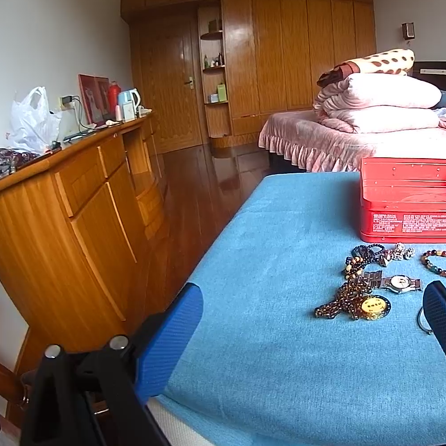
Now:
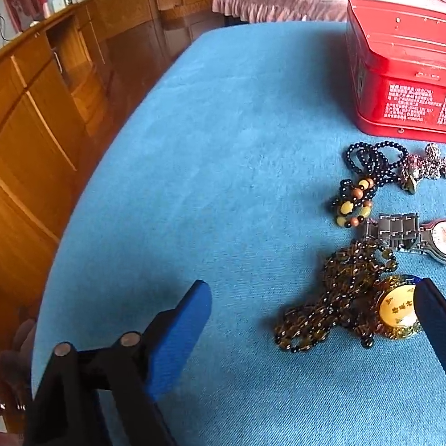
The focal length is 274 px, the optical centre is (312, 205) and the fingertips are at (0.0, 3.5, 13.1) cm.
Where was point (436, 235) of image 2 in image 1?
[393, 280]
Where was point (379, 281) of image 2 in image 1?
[362, 296]
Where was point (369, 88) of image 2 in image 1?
[364, 217]
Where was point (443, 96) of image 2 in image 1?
[403, 216]
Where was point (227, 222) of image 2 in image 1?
[292, 277]
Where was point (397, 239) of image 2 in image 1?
[372, 280]
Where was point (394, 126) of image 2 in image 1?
[379, 236]
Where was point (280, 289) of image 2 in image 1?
[317, 301]
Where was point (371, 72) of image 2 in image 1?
[363, 209]
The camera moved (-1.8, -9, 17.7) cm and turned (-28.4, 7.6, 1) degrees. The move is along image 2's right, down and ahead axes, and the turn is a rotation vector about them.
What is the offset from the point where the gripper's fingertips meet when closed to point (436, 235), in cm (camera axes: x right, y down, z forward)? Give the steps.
Match in image 1: (393, 280)
Lens distortion: significant, but it mostly cancels in the depth
Without the rotation = (393, 280) rotated by (28.4, -7.6, -1) degrees = (354, 140)
Shift in y = 140 - 235 = -95 px
Pixels from centre = 140 - 205 = -65 px
Depth = (focal length * move down - pixels from centre * move ahead) / shift = (274 * (-9) - (-65) * 17.7) / (-95) = (-2466 - (-1150.5)) / (-95) = -1315.5 / (-95) = 13.8 cm
Right of the camera ≈ 6.8 cm
Down from the camera ≈ 1.7 cm
Offset = (right, down, depth) - fingertips = (6.8, 1.7, 13.8) - (0.0, 3.5, 13.1) = (6.8, -1.8, 0.7) cm
Would the fingertips close on that exact spot? no
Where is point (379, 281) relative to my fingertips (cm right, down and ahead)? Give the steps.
Match in image 1: (362, 296)
Lens distortion: small
Without the rotation = (362, 296) rotated by (28.4, -7.6, -1) degrees = (324, 156)
Shift in y = 156 - 281 = -125 px
Pixels from centre = 156 - 205 = -49 px
Depth = (focal length * move down - pixels from centre * move ahead) / shift = (274 * (-9) - (-49) * 17.7) / (-125) = (-2466 - (-867.3)) / (-125) = -1598.7 / (-125) = 12.8 cm
Right of the camera ≈ 3.3 cm
Down from the camera ≈ 3.7 cm
Offset = (right, down, depth) - fingertips = (3.3, 3.7, 12.8) - (0.0, 3.5, 13.1) = (3.3, 0.2, -0.3) cm
Would the fingertips close on that exact spot? maybe
